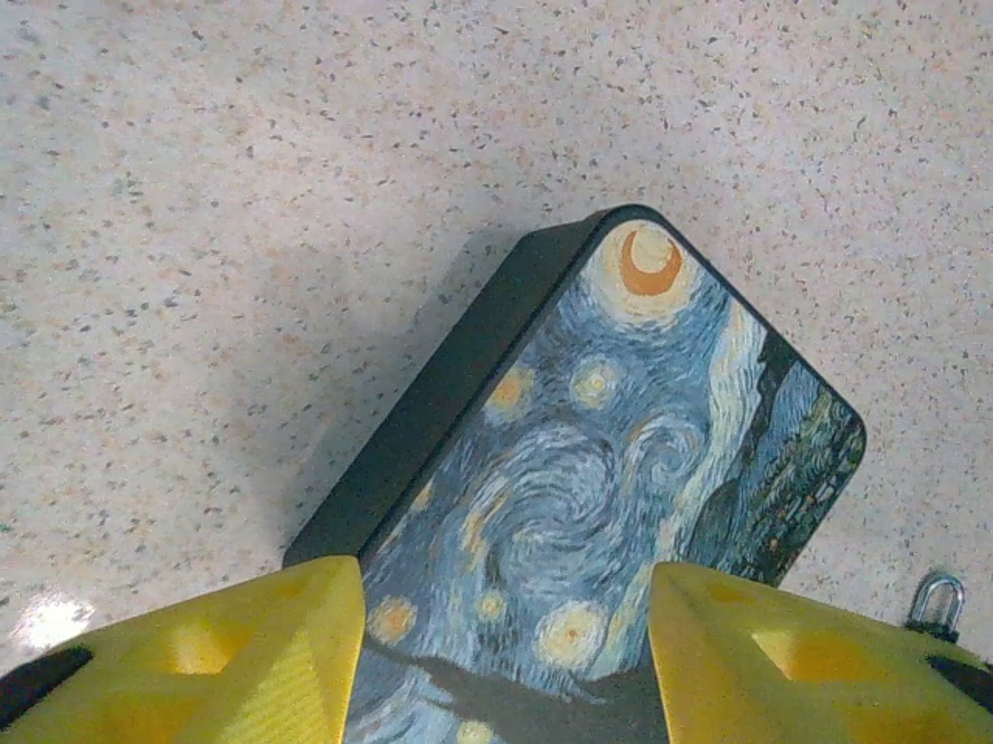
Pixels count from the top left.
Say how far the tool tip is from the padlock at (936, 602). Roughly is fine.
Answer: Approximately 14 inches.
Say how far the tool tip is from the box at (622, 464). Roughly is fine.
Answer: Approximately 4 inches.
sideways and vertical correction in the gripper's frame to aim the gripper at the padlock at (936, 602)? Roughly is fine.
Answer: Right 10 inches and down 8 inches.
